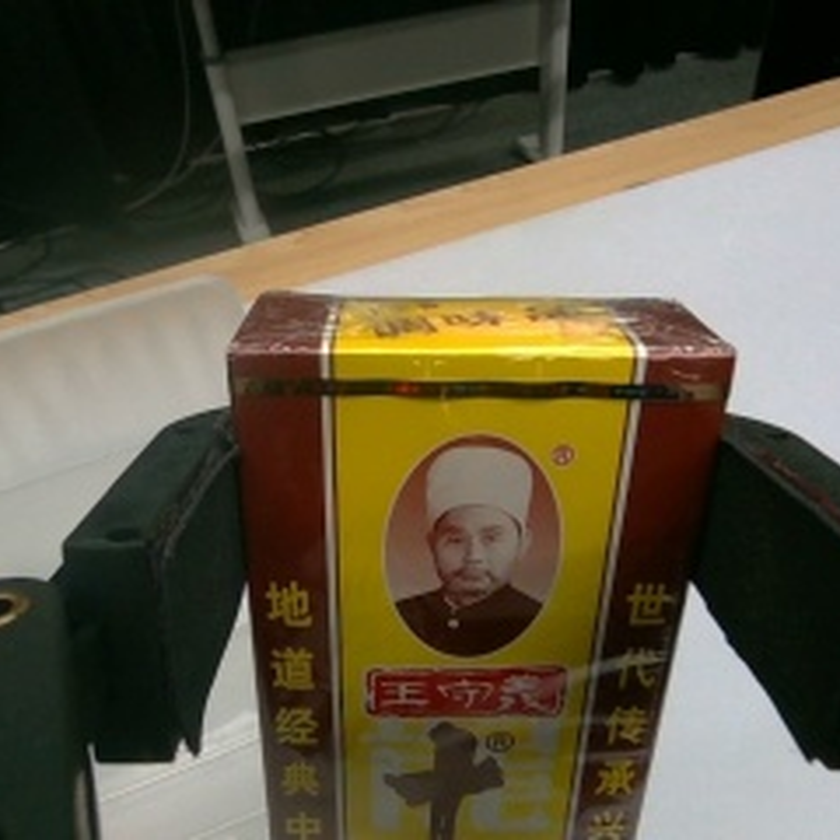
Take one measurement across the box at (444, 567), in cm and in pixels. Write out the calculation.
Actual size ≈ 5.3 cm
Endpoints: (250, 567), (687, 567)
Size in the image = 687 - 250 = 437 px
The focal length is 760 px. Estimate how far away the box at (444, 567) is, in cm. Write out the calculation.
Depth = focal length * actual size / size in the image = 760 * 5.3 / 437 = 9.2 cm
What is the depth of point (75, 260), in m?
1.538
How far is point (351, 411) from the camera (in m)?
0.085
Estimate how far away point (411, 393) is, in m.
0.084
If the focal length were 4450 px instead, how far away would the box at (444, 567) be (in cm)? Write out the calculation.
Depth = focal length * actual size / size in the image = 4450 * 5.3 / 437 = 54.0 cm
